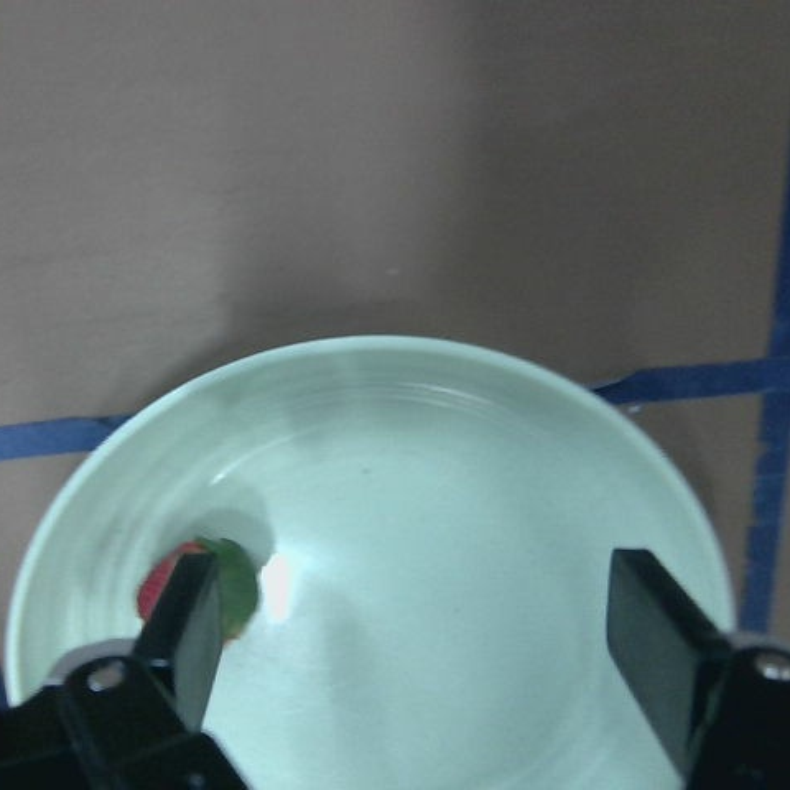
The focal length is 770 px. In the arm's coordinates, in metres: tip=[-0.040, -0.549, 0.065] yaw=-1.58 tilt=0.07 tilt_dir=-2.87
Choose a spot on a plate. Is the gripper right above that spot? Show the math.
Plate: pixel (432, 497)
Going straight down, the gripper lands at: (401, 477)
Error right in the image ≈ 0.009 m
Error up in the image ≈ -0.006 m
Image right, in the arm's axes = (cos(yaw), sin(yaw)) = (cos(-1.58), sin(-1.58)) = (-0.009, -1.000)
Image up, in the arm's axes = (-sin(yaw), cos(yaw)) = (1.000, -0.009)
Move = error right × image right + error up × image up = 0.009 × (-0.009, -1.000) + (-0.006) × (1.000, -0.009) = (-0.006, -0.009) m
Goal = tip + move = (-0.040, -0.549) + (-0.006, -0.009) = (-0.046, -0.558) m
Length of the move = √((-0.006)² + (-0.009)²) = 0.011 m
Lined up (within 0.02 m)? 0.011 < 0.02, so yes
